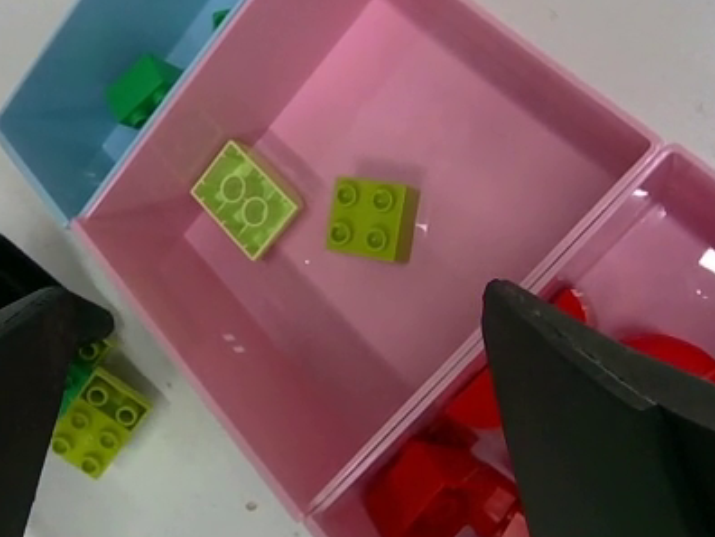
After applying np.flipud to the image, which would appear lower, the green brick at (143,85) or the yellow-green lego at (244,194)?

The green brick.

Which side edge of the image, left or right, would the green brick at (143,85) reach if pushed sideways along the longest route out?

Right.

